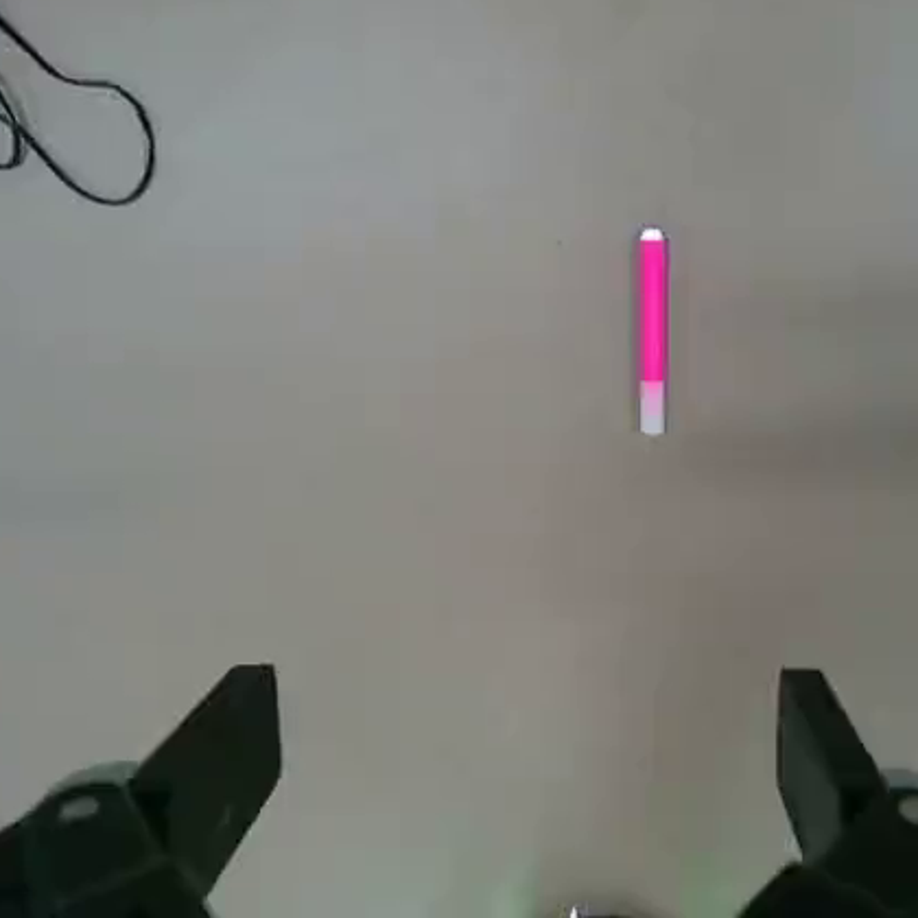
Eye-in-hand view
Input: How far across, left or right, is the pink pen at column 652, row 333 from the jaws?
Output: right by 50 millimetres
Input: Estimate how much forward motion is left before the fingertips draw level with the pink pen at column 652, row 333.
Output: approx. 411 millimetres
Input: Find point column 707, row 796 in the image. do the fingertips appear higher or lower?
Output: higher
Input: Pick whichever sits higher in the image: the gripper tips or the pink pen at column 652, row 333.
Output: the pink pen at column 652, row 333
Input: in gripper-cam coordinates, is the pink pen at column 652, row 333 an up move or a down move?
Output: up
